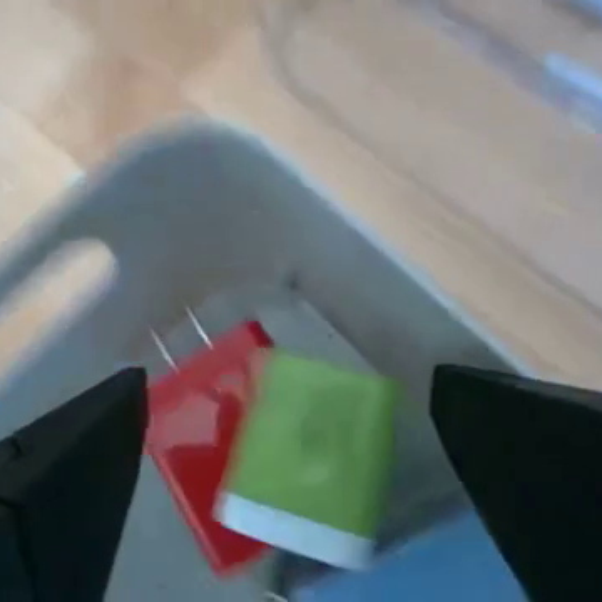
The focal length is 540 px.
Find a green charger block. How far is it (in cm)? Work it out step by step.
Pixel: (301, 500)
Edge pixels: (288, 549), (342, 370)
Size in the image = sqrt((342 - 288)^2 + (549 - 370)^2) = 187 px
Physical size: about 3.7 cm
Depth = focal length * physical size / size in the image = 540 * 3.7 / 187 = 10.7 cm
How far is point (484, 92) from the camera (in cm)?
18.9
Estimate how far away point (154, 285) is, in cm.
15.9
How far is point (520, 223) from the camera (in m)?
0.175
